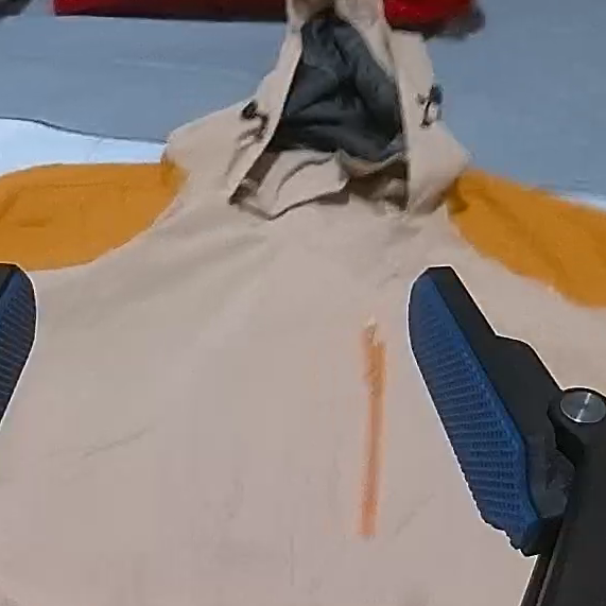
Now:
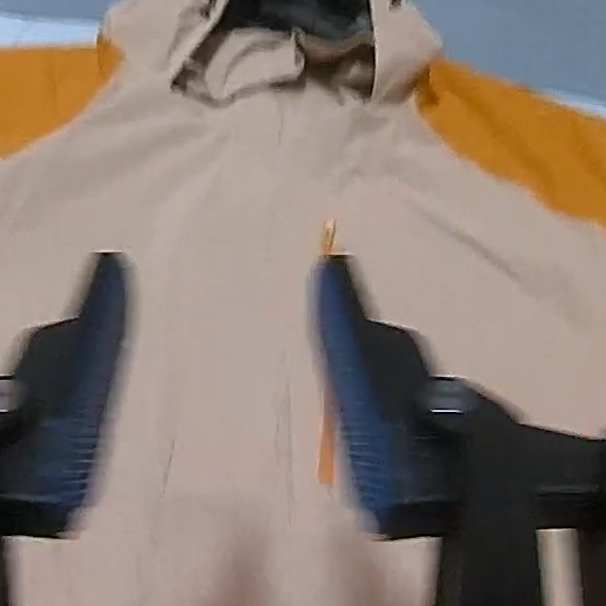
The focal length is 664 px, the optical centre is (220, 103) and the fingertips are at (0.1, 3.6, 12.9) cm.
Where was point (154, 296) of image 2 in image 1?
[217, 384]
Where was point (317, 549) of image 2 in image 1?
[358, 596]
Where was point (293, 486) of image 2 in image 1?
[336, 543]
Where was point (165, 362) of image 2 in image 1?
[227, 439]
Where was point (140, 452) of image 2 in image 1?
[205, 517]
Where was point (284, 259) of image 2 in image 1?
[331, 350]
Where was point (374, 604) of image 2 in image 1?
out of view
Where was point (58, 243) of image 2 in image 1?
[132, 337]
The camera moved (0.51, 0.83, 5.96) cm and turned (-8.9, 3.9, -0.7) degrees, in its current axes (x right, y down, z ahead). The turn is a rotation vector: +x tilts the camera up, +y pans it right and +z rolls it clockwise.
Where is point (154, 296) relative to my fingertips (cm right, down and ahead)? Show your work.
In image 1: (217, 384)
Lens distortion: too large to triangulate
Depth ≈ 35.1 cm
Right of the camera ≈ -3.6 cm
Down from the camera ≈ 10.6 cm
From the fingertips = (right, down, depth) - fingertips = (-3.6, 10.6, 35.1) - (0.1, 3.6, 12.9) = (-3.7, 7.0, 22.2) cm
If I closed now, would that point be between the fingertips? no
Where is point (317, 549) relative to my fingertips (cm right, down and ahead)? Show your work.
In image 1: (358, 596)
Lens distortion: too large to triangulate
Depth ≈ 24.5 cm
Right of the camera ≈ 4.3 cm
Down from the camera ≈ 19.9 cm
From the fingertips = (right, down, depth) - fingertips = (4.3, 19.9, 24.5) - (0.1, 3.6, 12.9) = (4.2, 16.3, 11.6) cm
If I closed now, would that point be between the fingertips? no
